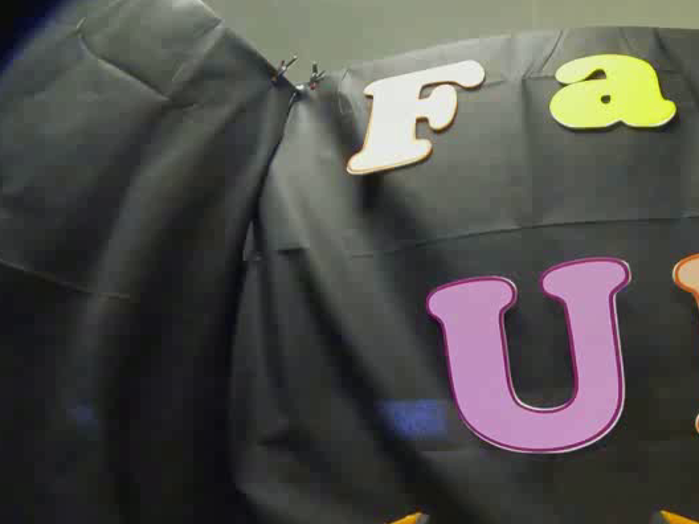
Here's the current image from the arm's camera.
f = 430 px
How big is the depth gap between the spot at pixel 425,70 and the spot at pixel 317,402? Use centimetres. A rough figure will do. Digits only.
13
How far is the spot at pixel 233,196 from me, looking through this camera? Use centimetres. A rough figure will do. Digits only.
88
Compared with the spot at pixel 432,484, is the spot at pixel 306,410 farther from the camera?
Yep
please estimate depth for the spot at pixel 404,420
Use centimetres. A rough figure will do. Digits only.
64
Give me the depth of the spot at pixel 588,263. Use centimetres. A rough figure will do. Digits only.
54
